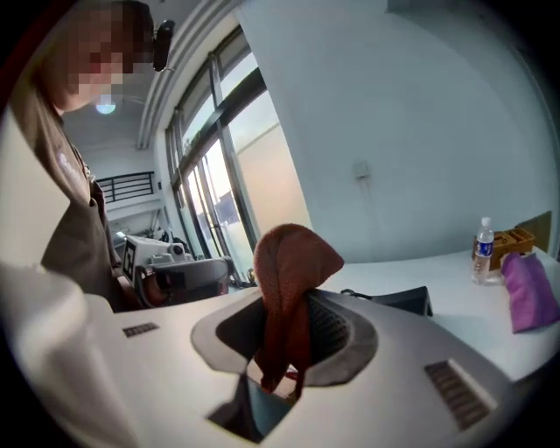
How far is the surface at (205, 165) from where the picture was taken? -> About 1911 mm
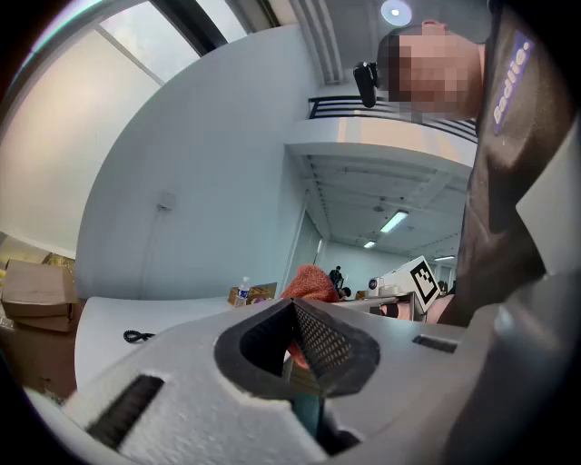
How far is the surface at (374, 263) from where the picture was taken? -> About 4403 mm
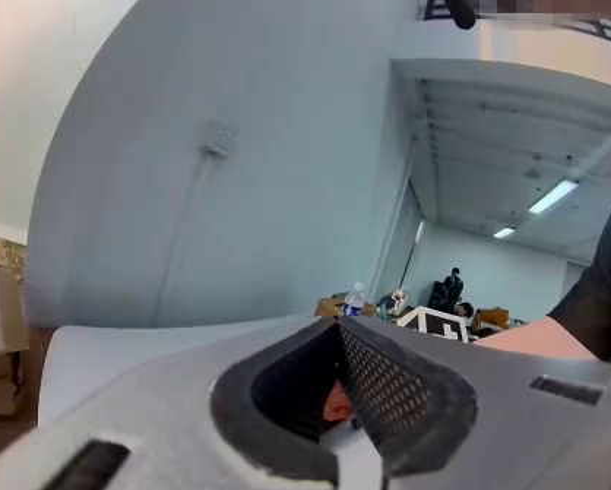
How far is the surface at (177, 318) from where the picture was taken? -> About 615 mm
